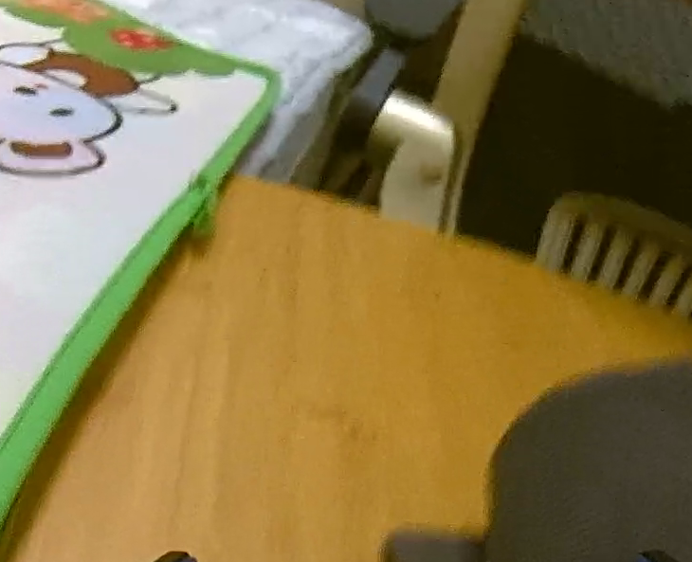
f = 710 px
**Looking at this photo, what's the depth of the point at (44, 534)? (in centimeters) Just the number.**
18.0

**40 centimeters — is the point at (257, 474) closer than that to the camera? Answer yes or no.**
Yes.

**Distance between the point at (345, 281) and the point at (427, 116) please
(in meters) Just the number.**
0.236

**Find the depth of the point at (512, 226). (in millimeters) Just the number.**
560

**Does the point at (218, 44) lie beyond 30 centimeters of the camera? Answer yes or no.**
Yes.

